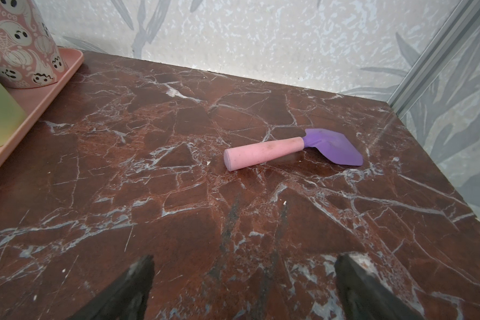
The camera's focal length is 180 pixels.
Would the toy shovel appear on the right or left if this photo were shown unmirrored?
Right.
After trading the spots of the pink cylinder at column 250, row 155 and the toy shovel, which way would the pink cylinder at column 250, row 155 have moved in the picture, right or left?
Right.
